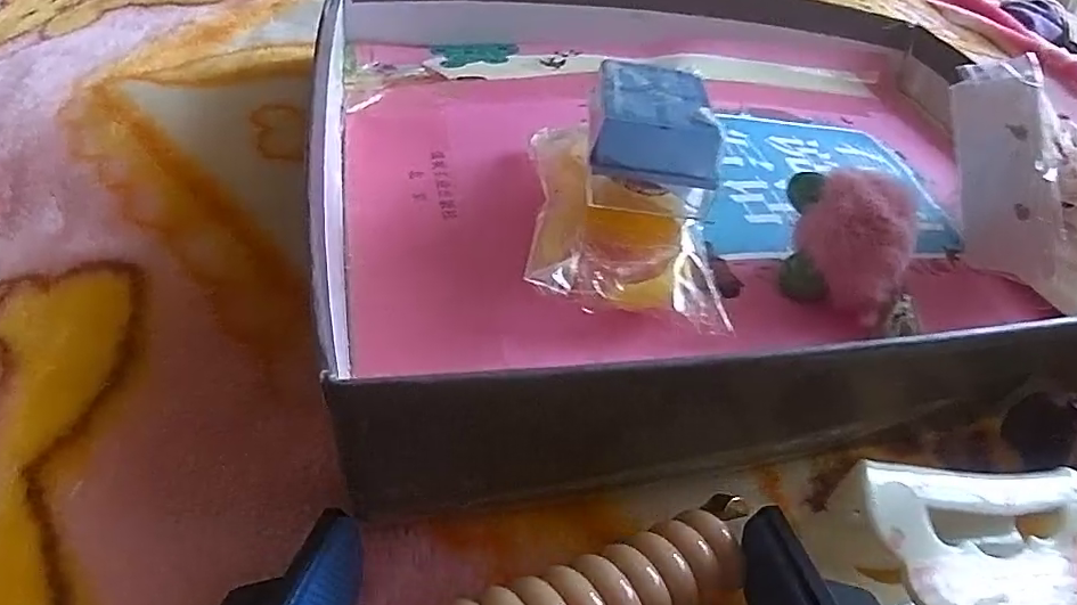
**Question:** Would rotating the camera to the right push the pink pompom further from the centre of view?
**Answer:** no

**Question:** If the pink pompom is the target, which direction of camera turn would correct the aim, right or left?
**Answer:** right

